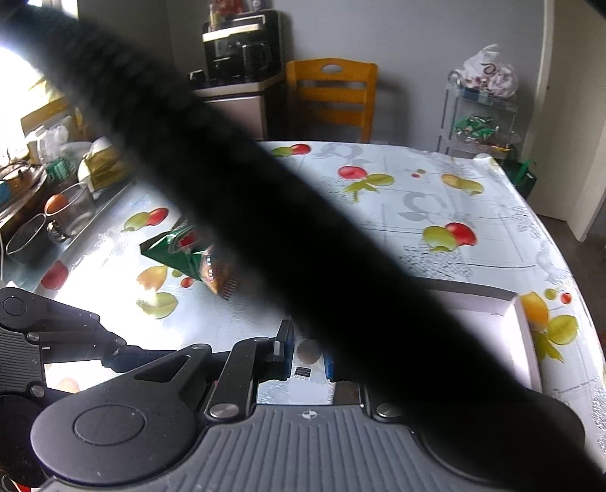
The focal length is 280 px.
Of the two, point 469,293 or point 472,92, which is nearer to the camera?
point 469,293

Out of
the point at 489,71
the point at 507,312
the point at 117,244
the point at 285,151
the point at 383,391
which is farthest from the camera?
the point at 489,71

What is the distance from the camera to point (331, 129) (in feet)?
4.266

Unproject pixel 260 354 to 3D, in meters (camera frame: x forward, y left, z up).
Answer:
(0.101, 0.019, -0.036)

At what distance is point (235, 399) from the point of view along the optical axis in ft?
0.198

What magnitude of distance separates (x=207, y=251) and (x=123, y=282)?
170 millimetres

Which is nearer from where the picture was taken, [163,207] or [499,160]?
[163,207]

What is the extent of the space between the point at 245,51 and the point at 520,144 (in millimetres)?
1532

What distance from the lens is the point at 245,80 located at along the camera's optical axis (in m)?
1.049

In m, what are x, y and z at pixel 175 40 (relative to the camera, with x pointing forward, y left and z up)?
(1.109, 0.768, 1.256)

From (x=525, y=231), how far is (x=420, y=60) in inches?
45.02

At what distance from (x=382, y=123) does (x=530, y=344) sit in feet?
4.508

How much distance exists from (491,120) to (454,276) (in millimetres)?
1227

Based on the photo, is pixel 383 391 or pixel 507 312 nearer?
pixel 383 391

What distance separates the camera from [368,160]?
547 mm

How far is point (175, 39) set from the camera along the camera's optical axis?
110.2 cm

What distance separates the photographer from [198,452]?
4.0 centimetres

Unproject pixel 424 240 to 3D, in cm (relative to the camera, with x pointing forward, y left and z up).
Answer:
(37.3, -16.1, 2.8)

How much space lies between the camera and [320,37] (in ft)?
3.452

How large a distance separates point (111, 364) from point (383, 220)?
1.242 feet

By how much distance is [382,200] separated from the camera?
0.444 m

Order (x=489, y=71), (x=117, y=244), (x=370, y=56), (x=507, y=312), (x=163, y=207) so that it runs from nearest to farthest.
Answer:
(x=507, y=312) < (x=117, y=244) < (x=163, y=207) < (x=489, y=71) < (x=370, y=56)

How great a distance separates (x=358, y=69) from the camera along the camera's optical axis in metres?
1.067
